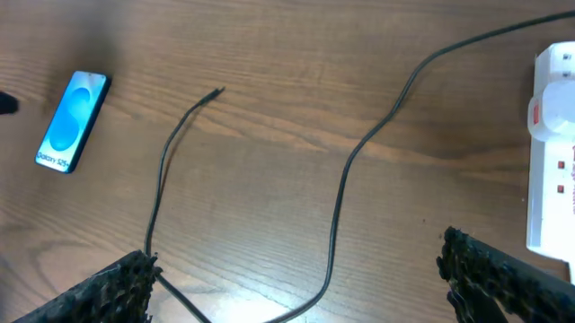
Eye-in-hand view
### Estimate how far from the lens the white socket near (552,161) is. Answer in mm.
That's 260mm.

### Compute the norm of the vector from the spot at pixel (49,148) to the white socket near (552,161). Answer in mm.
roughly 614mm

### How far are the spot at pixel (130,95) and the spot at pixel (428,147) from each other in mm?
Close to 405mm.

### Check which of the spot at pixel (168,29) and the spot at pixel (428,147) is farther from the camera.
Probably the spot at pixel (168,29).

